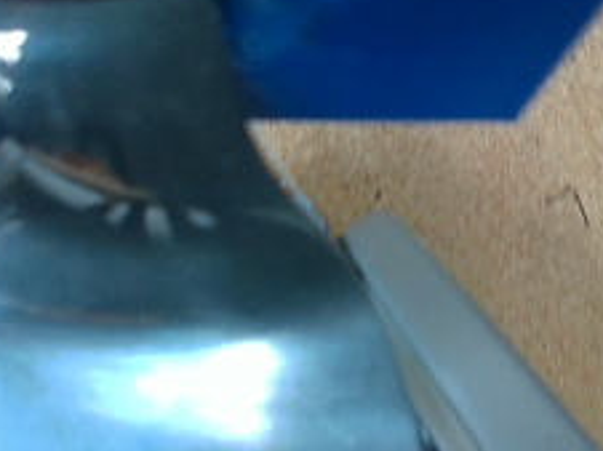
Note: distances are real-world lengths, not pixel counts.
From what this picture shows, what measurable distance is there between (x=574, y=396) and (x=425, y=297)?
20.3cm

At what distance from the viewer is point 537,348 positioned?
0.363m

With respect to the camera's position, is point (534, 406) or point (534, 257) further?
point (534, 257)

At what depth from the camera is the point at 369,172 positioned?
32.0 cm

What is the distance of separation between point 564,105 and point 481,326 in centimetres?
16.2

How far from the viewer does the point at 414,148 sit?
320 millimetres

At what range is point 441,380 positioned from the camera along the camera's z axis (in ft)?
0.600

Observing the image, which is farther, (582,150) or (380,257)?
(582,150)

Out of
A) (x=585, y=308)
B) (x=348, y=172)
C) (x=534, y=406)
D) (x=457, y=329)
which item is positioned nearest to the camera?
(x=534, y=406)

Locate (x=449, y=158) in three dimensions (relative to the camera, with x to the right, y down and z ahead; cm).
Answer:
(5.9, -2.6, 32.4)

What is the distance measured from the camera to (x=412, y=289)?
212mm

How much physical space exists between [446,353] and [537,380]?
0.022m

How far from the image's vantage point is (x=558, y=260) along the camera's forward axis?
0.349 meters

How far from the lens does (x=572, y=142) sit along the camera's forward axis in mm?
330

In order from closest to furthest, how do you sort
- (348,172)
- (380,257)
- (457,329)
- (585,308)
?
(457,329), (380,257), (348,172), (585,308)

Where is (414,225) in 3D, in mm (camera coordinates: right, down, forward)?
(46, 0, 331)

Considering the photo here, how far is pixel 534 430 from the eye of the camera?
16.2 centimetres

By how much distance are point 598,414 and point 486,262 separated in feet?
0.340

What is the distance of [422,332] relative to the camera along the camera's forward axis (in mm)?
198

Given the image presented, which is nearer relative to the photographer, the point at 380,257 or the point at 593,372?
the point at 380,257

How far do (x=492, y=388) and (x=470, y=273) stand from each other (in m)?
0.172

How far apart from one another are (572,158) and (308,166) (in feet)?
0.359

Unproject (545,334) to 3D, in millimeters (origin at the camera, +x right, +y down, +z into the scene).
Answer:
(109, 49, 361)
